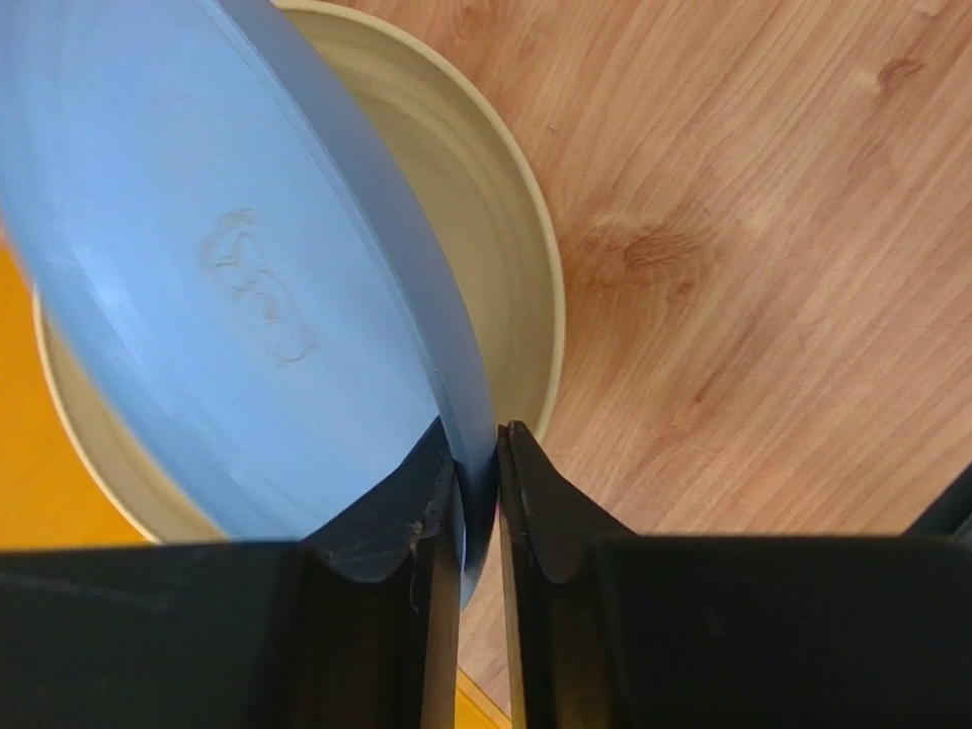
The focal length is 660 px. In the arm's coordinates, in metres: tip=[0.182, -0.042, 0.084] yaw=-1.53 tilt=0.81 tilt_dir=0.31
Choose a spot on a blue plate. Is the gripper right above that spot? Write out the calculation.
Blue plate: pixel (214, 221)
Spot straight below the gripper: (537, 394)
Error right in the image ≈ -0.060 m
Error up in the image ≈ 0.050 m
Image right, in the arm's axes = (cos(yaw), sin(yaw)) = (cos(-1.53), sin(-1.53)) = (0.041, -0.999)
Image up, in the arm's axes = (-sin(yaw), cos(yaw)) = (0.999, 0.041)
Move = error right * image right + error up * image up = -0.060 * (0.041, -0.999) + 0.050 * (0.999, 0.041) = (0.047, 0.062) m
Goal = tip + move = (0.182, -0.042) + (0.047, 0.062) = (0.229, 0.020) m
Distance to move = sqrt(0.047^2 + 0.062^2) = 0.078 m
Lined up (within 0.02 m)? 0.078 >= 0.02, so no
